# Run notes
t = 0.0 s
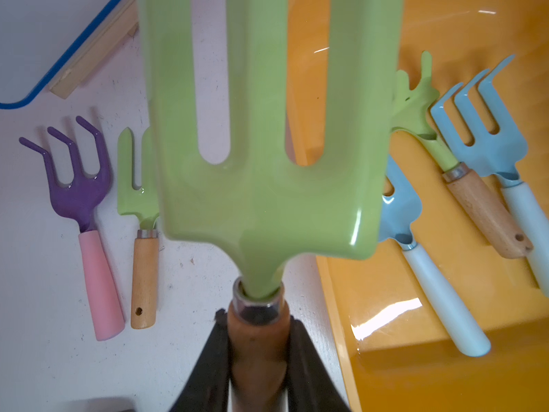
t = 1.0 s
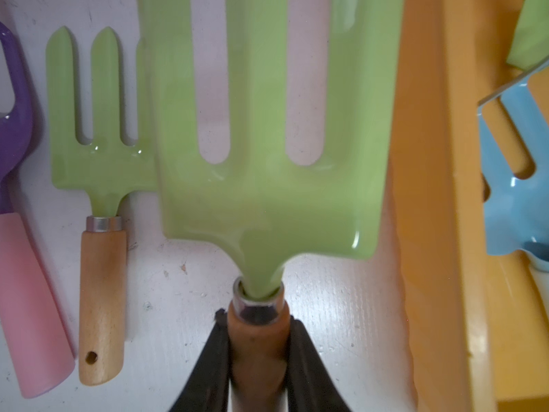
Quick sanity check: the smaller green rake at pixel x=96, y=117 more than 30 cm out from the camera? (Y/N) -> N
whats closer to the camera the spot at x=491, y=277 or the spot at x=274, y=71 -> The spot at x=274, y=71
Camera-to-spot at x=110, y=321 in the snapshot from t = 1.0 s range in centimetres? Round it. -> Around 12 cm
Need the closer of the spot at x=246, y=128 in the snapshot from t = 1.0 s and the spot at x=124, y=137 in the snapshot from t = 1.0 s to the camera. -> The spot at x=246, y=128 in the snapshot from t = 1.0 s
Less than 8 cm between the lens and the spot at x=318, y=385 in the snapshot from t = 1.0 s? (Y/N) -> Y
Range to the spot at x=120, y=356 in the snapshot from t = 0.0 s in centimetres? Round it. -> Around 24 cm
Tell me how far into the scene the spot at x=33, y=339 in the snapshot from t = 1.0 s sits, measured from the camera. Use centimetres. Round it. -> Around 12 cm
